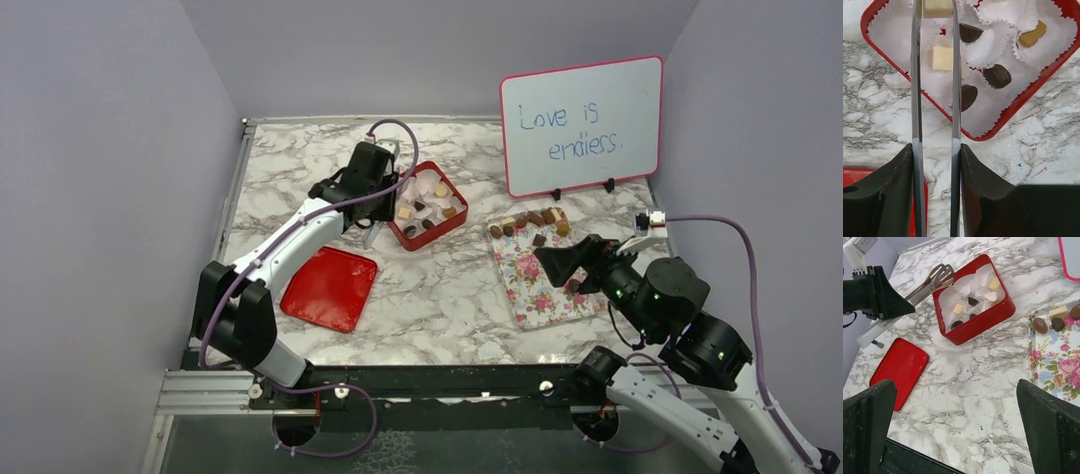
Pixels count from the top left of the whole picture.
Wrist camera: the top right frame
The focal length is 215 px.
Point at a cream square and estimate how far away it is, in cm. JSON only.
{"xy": [942, 58], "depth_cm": 25.6}
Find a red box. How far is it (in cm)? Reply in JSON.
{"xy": [1025, 95], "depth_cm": 24.4}
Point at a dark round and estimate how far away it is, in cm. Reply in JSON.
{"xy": [997, 75], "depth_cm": 26.2}
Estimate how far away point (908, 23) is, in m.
0.248
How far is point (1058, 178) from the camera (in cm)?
31.4
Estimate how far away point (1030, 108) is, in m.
0.295
